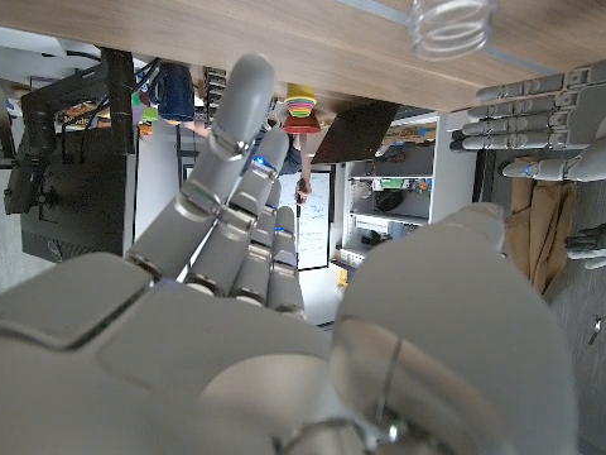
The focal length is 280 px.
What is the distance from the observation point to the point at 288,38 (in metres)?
0.396

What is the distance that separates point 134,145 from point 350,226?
245.8 centimetres

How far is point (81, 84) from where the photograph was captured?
50.3 centimetres

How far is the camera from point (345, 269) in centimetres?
281.0

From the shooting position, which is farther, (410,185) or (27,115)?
(410,185)

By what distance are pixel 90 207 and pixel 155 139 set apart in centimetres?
147.9

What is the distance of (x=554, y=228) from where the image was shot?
5.218 ft

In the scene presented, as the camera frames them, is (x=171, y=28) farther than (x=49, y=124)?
No

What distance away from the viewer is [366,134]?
85.1 centimetres

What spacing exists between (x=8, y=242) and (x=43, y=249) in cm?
67.5

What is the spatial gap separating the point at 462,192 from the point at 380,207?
728 mm

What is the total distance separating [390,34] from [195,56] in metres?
0.297

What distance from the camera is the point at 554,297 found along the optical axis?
5.373ft

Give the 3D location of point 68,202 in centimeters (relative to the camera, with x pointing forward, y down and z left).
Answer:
(76.2, -6.2, 64.5)

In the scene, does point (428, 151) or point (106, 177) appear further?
point (428, 151)

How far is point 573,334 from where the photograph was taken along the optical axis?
1.571 m

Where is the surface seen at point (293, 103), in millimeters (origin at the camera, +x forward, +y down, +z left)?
(706, -287, 24)

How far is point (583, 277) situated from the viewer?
1.537 m

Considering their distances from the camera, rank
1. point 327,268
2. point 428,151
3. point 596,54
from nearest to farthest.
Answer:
point 596,54 < point 428,151 < point 327,268

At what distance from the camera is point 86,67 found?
2.095 feet

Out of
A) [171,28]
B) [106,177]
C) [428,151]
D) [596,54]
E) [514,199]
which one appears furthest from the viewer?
[428,151]

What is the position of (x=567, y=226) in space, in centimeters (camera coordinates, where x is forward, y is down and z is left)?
(156.8, -0.2, -146.2)

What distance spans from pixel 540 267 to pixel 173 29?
6.709 feet
